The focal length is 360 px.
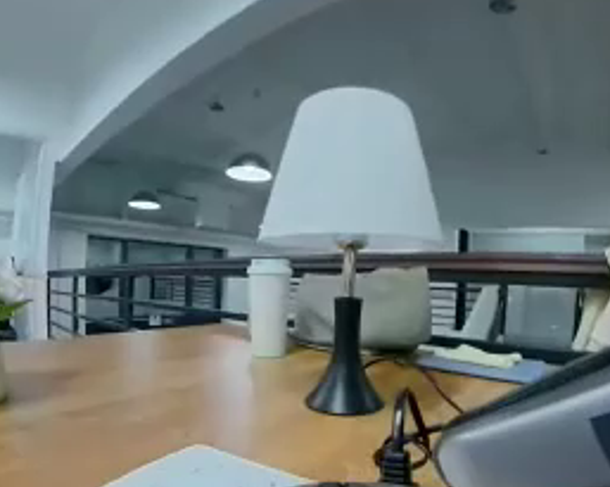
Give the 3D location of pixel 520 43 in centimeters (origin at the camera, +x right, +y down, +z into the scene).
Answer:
(179.1, -181.0, 265.3)

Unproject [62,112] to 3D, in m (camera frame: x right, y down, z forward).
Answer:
(-2.547, -1.437, 3.470)

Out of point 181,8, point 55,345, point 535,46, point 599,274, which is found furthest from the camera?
point 535,46

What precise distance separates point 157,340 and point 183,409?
0.47 meters

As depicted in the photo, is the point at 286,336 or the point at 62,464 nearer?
the point at 62,464

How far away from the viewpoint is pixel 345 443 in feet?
0.95

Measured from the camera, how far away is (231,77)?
3752 mm

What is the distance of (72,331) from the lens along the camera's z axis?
319.1 cm

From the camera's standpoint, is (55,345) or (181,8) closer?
(55,345)

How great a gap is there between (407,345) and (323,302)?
210 millimetres

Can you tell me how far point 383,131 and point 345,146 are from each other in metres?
0.04

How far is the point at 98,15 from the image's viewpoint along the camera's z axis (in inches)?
125.19

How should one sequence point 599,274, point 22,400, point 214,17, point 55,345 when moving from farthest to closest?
1. point 214,17
2. point 55,345
3. point 599,274
4. point 22,400

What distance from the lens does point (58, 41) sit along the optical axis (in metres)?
3.13

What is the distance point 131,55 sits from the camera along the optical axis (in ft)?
8.26

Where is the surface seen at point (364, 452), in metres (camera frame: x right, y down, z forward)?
(0.048, 0.179, 0.270)

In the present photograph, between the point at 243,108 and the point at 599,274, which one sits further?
the point at 243,108

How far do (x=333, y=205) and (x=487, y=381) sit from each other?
389 mm

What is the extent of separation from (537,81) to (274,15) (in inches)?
113.56

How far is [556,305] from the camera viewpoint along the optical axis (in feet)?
13.89

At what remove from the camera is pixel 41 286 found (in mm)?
3342

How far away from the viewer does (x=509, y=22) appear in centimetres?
245.9

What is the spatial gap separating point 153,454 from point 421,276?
594 mm
